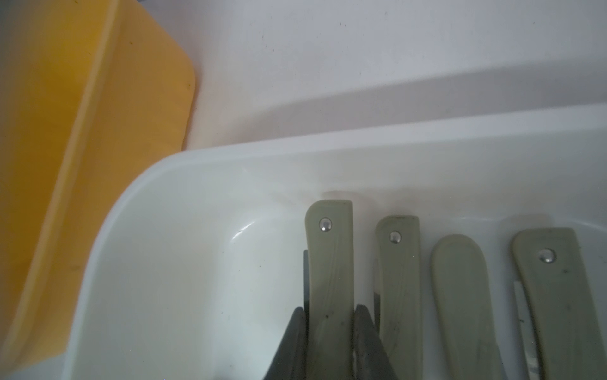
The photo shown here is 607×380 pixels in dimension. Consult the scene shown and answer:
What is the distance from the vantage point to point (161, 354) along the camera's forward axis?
105 millimetres

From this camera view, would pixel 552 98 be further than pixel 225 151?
Yes

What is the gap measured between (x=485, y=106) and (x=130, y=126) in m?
0.211

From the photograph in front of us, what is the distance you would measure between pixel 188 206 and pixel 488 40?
185 mm

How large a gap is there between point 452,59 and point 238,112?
14.7 cm

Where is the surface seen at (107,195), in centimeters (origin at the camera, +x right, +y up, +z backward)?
(-12.2, 0.0, -12.6)

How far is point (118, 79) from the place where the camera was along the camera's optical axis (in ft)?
0.418

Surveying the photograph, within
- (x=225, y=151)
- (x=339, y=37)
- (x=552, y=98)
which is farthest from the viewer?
(x=339, y=37)

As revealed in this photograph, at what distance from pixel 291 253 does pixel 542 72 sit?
0.532 ft

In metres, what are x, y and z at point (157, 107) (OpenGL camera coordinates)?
(-0.111, 0.058, -0.150)

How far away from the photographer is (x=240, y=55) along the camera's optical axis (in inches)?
6.97

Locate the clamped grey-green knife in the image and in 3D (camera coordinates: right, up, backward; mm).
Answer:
[329, 262], at (7, -26, -90)

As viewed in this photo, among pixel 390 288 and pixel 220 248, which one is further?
pixel 220 248

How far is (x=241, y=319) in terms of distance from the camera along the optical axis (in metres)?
0.127

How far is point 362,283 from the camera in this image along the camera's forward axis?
4.18 inches

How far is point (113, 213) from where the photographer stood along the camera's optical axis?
0.088 meters

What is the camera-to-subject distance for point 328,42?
154 mm

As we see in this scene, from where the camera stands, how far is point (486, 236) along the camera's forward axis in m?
0.099
